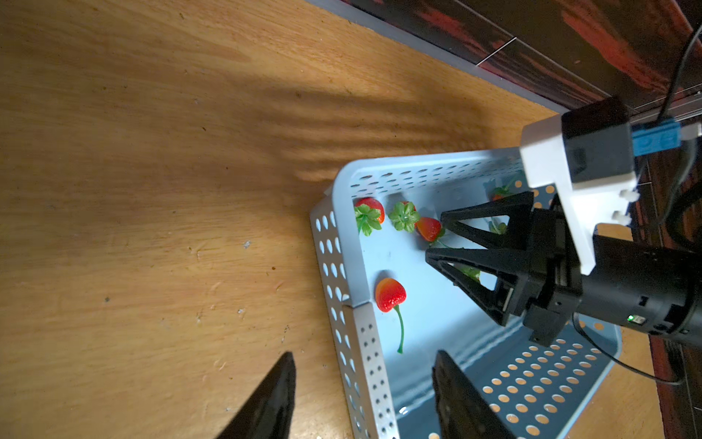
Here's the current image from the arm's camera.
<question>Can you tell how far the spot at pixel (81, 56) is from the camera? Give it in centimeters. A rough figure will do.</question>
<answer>15 cm</answer>
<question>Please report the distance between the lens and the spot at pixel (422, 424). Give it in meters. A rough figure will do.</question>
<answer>0.08 m</answer>
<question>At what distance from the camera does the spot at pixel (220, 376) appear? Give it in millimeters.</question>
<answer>160 mm</answer>
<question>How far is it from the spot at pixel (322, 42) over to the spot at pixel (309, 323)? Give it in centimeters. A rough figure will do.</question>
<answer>23 cm</answer>
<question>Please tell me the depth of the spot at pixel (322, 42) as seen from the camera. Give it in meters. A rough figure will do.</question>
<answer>0.23 m</answer>
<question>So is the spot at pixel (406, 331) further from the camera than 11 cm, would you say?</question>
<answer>Yes</answer>
